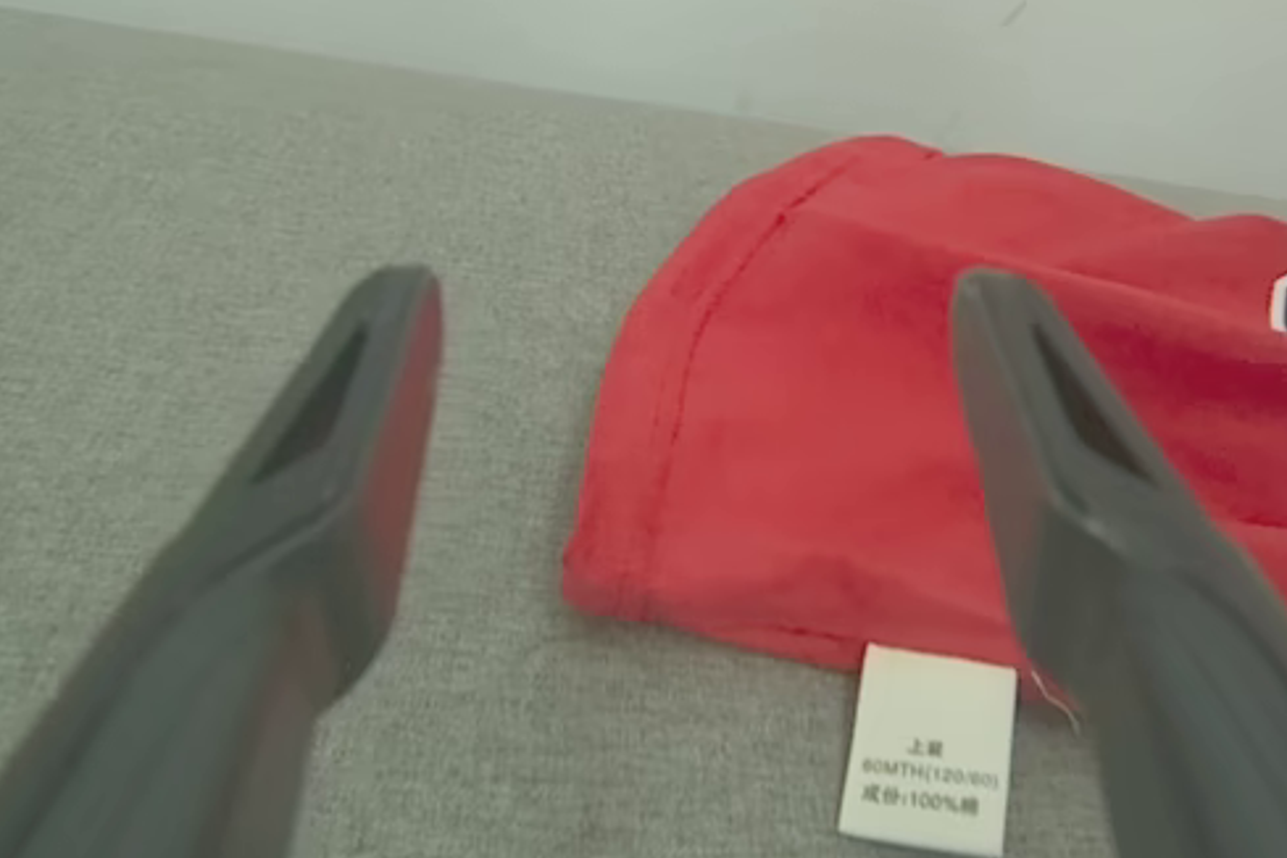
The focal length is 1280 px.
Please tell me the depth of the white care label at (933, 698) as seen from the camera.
21.6 cm, roughly.
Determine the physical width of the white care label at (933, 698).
About 2.6 cm across.
